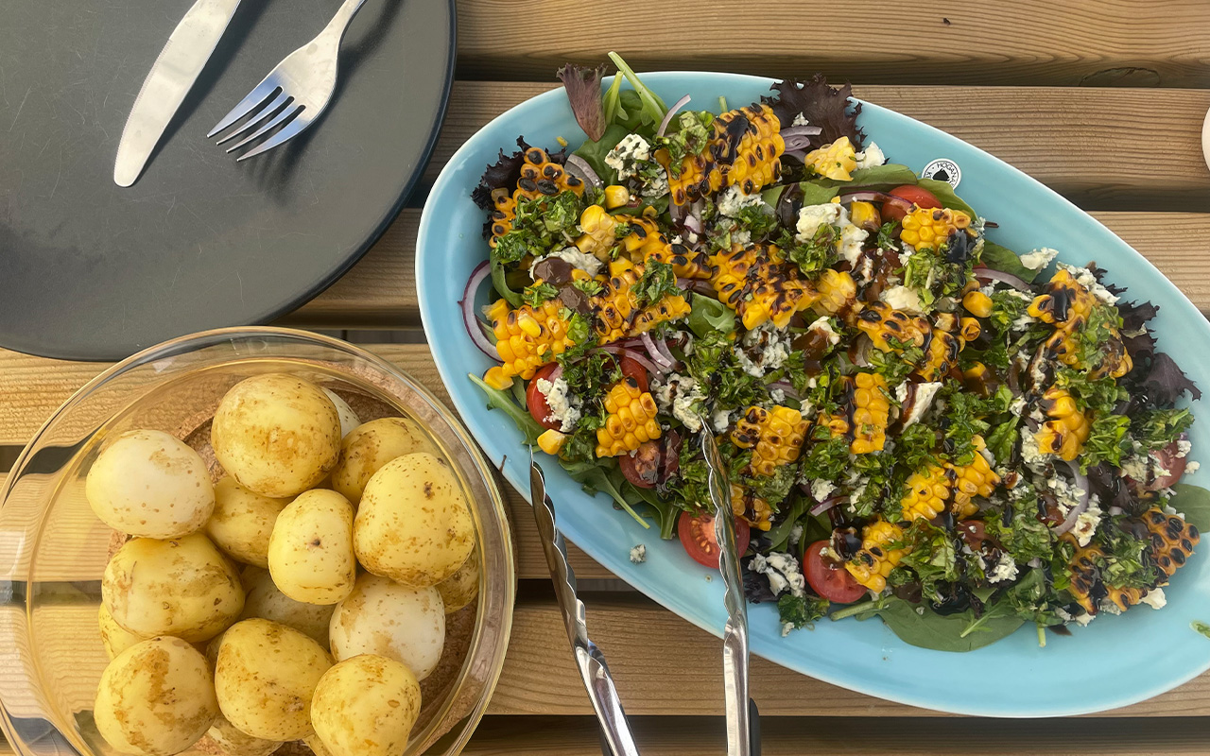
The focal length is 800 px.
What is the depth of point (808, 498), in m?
0.41
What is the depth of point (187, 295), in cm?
41.1
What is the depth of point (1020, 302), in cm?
40.9
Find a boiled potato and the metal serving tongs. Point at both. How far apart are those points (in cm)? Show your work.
Boiled potato: pixel (172, 588), depth: about 30.9 cm
Metal serving tongs: pixel (734, 612), depth: about 35.4 cm
Gap across the image: about 22.5 cm
Depth gap = 35.4 - 30.9 = 4.5 cm
Distance = sqrt(gap across the image^2 + depth gap^2) = sqrt(22.5^2 + 4.5^2) = 22.9 cm
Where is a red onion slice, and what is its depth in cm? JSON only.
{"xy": [471, 315], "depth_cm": 40.2}
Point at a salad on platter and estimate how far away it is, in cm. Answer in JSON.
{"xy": [830, 368], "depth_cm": 41.2}
